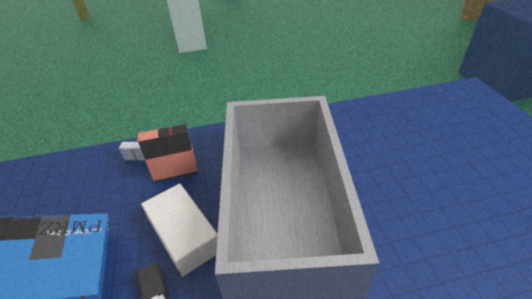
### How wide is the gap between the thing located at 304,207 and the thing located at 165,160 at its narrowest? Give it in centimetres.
3.8

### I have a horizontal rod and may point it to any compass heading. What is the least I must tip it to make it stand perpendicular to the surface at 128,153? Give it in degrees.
0

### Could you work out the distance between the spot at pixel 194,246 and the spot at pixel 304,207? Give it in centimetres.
10.6

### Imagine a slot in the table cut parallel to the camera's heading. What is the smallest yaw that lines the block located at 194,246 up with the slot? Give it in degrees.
34

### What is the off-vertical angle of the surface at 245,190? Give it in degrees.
90

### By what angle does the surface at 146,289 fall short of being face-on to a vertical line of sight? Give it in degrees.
1

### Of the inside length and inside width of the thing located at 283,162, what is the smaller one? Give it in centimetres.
8.6

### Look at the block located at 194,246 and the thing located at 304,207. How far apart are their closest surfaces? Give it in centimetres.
0.7

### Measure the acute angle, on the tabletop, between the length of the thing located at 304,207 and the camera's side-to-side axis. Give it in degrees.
87

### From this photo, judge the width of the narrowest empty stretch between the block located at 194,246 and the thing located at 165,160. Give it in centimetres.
3.3

